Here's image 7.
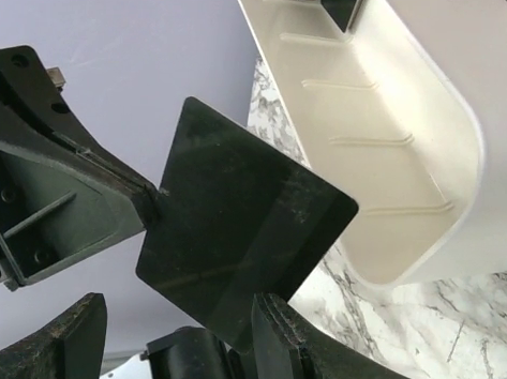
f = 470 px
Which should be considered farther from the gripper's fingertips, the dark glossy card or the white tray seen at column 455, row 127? white tray
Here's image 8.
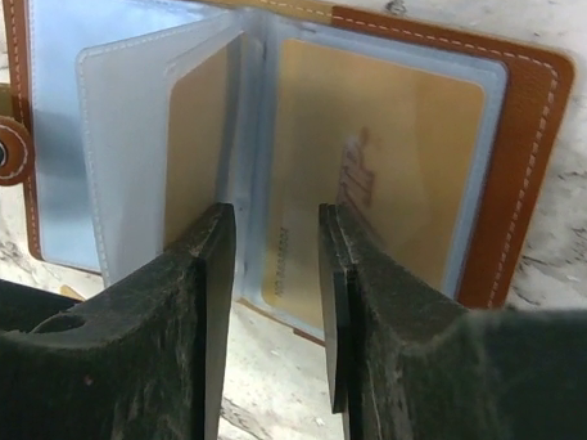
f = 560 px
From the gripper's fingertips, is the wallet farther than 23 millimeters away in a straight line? yes
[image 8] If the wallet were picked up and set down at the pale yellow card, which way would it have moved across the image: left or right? right
